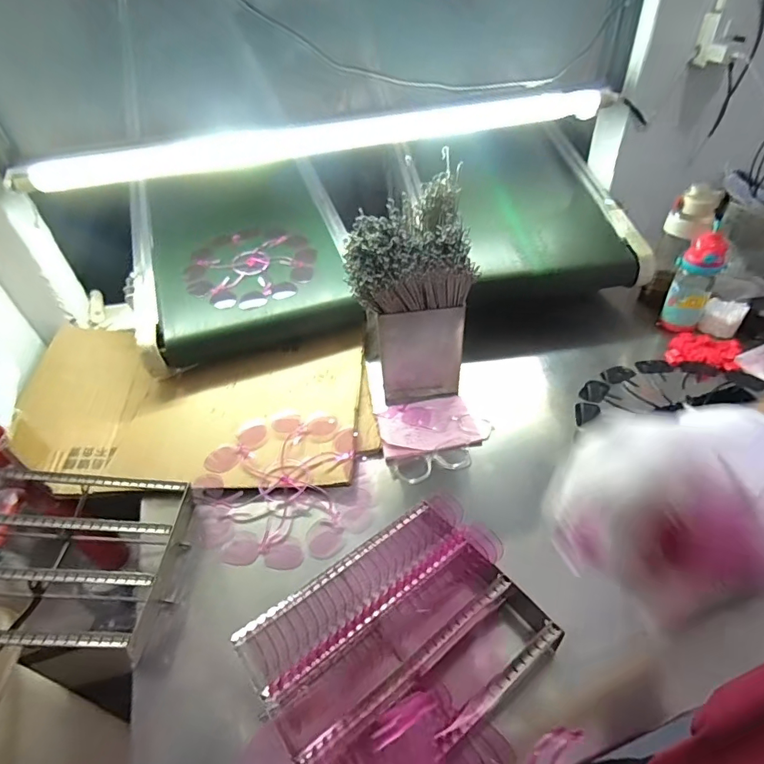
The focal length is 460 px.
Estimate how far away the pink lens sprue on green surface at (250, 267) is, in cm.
102.4
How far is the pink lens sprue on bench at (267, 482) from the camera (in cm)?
76.9
